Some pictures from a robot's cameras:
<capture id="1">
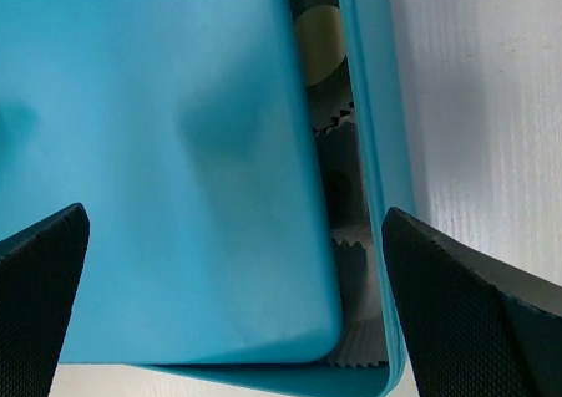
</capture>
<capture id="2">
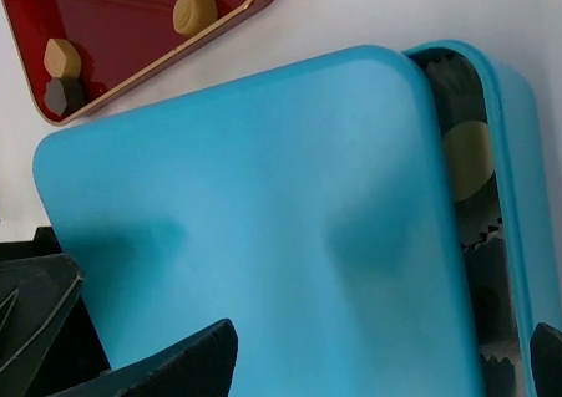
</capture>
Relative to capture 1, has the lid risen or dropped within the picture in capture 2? Dropped
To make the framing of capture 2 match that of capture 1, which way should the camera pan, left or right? Right
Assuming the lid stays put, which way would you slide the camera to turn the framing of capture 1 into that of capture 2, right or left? Left
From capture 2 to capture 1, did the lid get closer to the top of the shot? Yes
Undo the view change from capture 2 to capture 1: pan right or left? Left
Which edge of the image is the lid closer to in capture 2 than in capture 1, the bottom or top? Bottom
